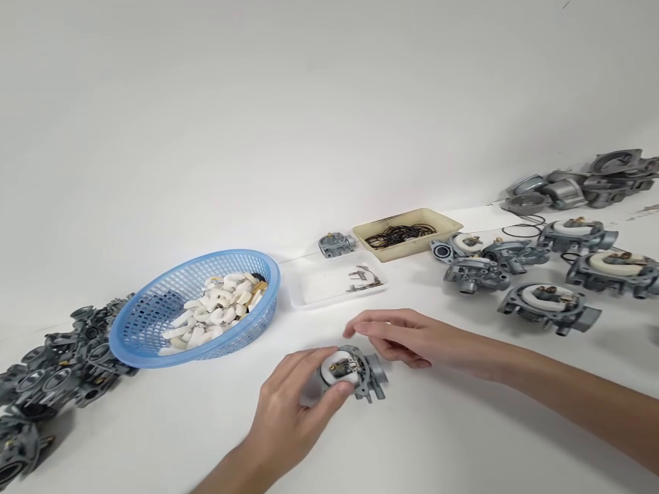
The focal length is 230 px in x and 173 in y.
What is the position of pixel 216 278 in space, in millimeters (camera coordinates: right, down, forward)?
(-248, 92, 477)

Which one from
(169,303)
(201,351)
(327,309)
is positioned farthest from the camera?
(169,303)

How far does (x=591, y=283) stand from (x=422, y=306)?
0.674 ft

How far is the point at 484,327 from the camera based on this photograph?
1.073 ft

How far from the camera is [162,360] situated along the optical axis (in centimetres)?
25.9

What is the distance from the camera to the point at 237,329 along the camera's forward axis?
0.280 metres

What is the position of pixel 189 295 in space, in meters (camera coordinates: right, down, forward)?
(-0.302, 0.140, 0.464)

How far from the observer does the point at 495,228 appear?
0.507 meters

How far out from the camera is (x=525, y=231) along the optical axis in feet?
1.613

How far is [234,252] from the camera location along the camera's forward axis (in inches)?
17.70

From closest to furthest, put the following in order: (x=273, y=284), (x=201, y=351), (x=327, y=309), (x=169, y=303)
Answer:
(x=201, y=351) → (x=273, y=284) → (x=327, y=309) → (x=169, y=303)

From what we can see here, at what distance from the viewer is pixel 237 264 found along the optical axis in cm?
46.0

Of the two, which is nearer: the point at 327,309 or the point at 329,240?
the point at 327,309

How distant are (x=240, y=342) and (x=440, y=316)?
0.969ft

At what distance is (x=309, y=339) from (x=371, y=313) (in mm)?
141

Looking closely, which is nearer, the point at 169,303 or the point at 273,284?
the point at 273,284

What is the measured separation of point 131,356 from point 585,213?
0.800m

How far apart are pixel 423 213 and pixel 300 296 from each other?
36.5 centimetres

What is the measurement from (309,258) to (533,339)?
1.277 ft

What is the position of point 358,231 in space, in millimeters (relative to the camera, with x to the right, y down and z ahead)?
(60, -43, 522)

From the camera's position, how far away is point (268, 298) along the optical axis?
1.059 ft

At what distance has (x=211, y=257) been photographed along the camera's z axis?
18.26 inches
